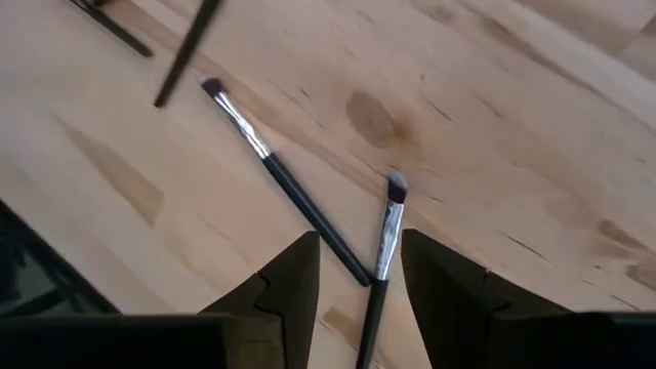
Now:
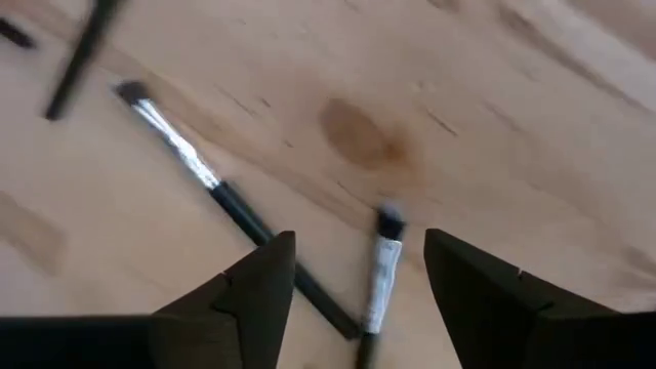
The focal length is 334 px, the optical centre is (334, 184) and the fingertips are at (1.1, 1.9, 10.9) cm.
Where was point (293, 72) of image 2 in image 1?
[327, 70]
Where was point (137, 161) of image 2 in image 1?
[214, 139]
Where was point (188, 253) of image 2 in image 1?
[246, 211]
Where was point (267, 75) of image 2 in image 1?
[307, 72]
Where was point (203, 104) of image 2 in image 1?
[262, 95]
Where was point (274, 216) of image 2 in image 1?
[308, 182]
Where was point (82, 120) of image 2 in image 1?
[180, 109]
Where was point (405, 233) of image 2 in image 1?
[409, 198]
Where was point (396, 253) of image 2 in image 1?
[399, 215]
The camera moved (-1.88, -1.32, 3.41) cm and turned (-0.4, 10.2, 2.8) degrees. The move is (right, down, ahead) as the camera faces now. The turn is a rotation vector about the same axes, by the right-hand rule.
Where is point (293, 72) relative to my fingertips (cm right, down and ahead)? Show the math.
Match in image 1: (327, 70)
Lens distortion: small
Corrected for the turn = (327, 70) rotated by (0.4, -10.2, -2.8) degrees = (261, 67)
Shift in x = 261 − 293 = -32 px
Pixels from centre = 261 − 334 = -73 px
Depth = (focal length × move right − pixels from centre × move ahead) / shift = (334 × (-1.88) − (-73) × 3.41) / (-32) = (-627.92 − (-248.93)) / (-32) = -378.99 / (-32) = 11.8 cm
Right of the camera = (x − centre x) × depth / focal length = (293 − 334) × 11.8 / 334 = -1.4 cm
Down from the camera = (y − centre y) × depth / focal length = (72 − 184) × 11.8 / 334 = -4.0 cm
Offset = (right, down, depth) − fingertips = (-1.4, -4.0, 11.8) − (1.1, 1.9, 10.9) = (-2.5, -5.9, 0.9) cm
If I closed now, would that point be between the fingertips? no
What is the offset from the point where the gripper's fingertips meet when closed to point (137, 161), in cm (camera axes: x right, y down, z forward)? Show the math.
Match in image 1: (214, 139)
Lens distortion: small
Corrected for the turn = (214, 139) rotated by (0.4, -10.2, -2.8) degrees = (139, 141)
Shift in y = 141 − 161 = -20 px
Pixels from centre = 141 − 184 = -43 px
Depth = (focal length × move down − pixels from centre × move ahead) / shift = (334 × (-1.32) − (-43) × 3.41) / (-20) = (-440.88 − (-146.63)) / (-20) = -294.25 / (-20) = 14.7 cm
Right of the camera = (x − centre x) × depth / focal length = (137 − 334) × 14.7 / 334 = -8.7 cm
Down from the camera = (y − centre y) × depth / focal length = (161 − 184) × 14.7 / 334 = -1.0 cm
Offset = (right, down, depth) − fingertips = (-8.7, -1.0, 14.7) − (1.1, 1.9, 10.9) = (-9.8, -2.9, 3.8) cm
If I closed now, would that point be between the fingertips? no
